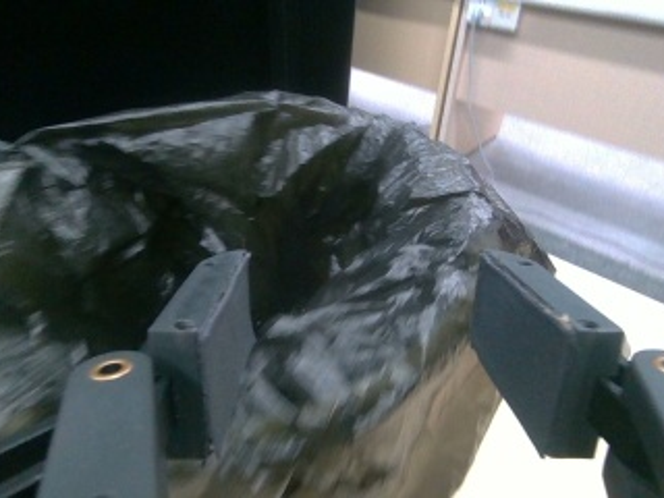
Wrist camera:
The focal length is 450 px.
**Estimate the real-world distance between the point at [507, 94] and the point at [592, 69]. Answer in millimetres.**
They're about 267 millimetres apart.

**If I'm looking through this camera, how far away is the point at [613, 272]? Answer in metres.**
Roughly 1.446 metres.

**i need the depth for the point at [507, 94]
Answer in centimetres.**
Roughly 156.3 centimetres.

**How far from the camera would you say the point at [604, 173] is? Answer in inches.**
Roughly 76.5 inches.

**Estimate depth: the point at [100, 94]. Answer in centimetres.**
Maybe 122.1 centimetres.

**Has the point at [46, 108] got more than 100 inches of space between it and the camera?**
No

